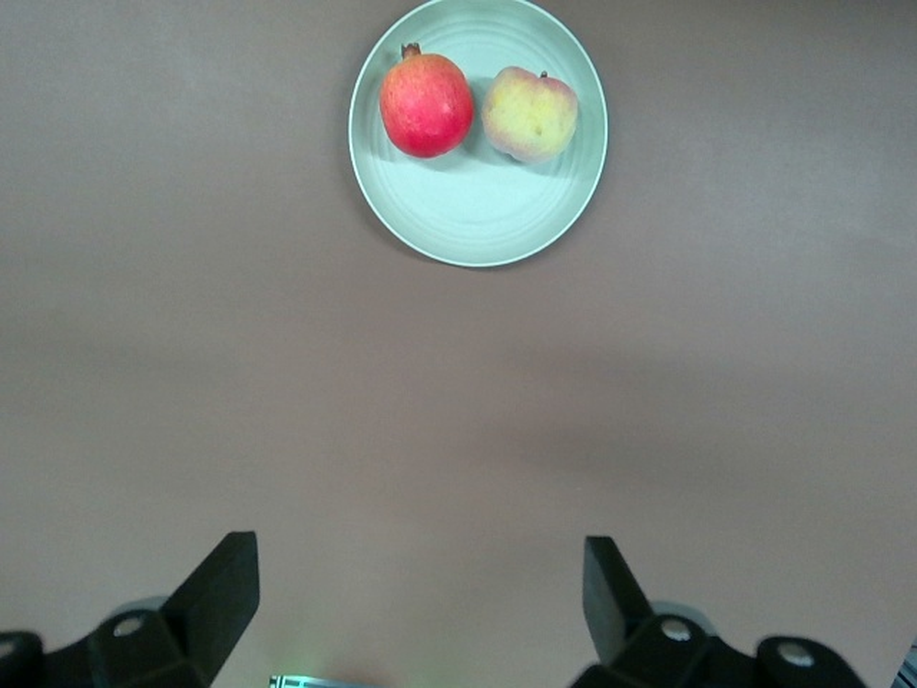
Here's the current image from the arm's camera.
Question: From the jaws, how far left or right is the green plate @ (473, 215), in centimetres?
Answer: Taken left-right from the claw, the green plate @ (473, 215) is located 2.5 centimeters to the right.

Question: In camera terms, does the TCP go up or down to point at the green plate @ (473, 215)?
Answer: Judging by the wrist camera, the tool tip reaches alignment with the green plate @ (473, 215) by moving up.

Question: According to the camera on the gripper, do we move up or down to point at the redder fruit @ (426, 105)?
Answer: To aim directly at the redder fruit @ (426, 105), the end effector must shift, in its own camera frame, up.

